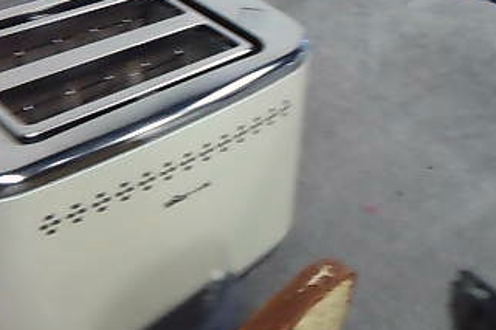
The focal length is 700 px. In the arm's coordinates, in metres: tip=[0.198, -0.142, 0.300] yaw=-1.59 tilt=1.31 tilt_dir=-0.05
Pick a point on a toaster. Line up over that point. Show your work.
Toaster: at (70, 200)
Going straight down, the gripper lands: below the image
Offset right in the image ≈ -0.120 m
Offset up in the image ≈ 0.171 m
Image right, in the arm's axes = (cos(yaw), sin(yaw)) = (cos(-1.59), sin(-1.59)) = (-0.019, -1.000)
Image up, in the arm's axes = (-sin(yaw), cos(yaw)) = (1.000, -0.019)
Move = offset right · image right + offset up · image up = -0.120 · (-0.019, -1.000) + 0.171 · (1.000, -0.019) = (0.173, 0.117) m
Goal = tip + move = (0.198, -0.142) + (0.173, 0.117) = (0.371, -0.025) m
Length of the move = √(0.173² + 0.117²) = 0.209 m
Lined up before the move (within 0.02 m)? 0.209 ≥ 0.02, so no
